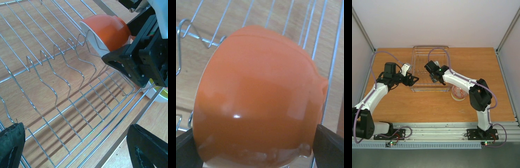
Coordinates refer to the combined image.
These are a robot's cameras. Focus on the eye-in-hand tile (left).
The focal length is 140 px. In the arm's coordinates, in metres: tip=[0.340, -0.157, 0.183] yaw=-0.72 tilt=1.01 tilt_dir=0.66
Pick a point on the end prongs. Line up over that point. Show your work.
End prongs: pixel (84, 42)
Going straight down, the gripper lands at: (46, 149)
Gap right in the picture ≈ 0.073 m
Gap up in the picture ≈ 0.277 m
Picture right, in the arm's axes = (cos(yaw), sin(yaw)) = (cos(-0.72), sin(-0.72)) = (0.752, -0.659)
Picture up, in the arm's axes = (-sin(yaw), cos(yaw)) = (0.659, 0.752)
Move = gap right × picture right + gap up × picture up = 0.073 × (0.752, -0.659) + 0.277 × (0.659, 0.752) = (0.237, 0.160) m
New position = tip + move = (0.340, -0.157) + (0.237, 0.160) = (0.577, 0.003) m
Length of the move = √(0.237² + 0.160²) = 0.286 m
Lined up before moving (within 0.02 m)? 0.286 ≥ 0.02, so no
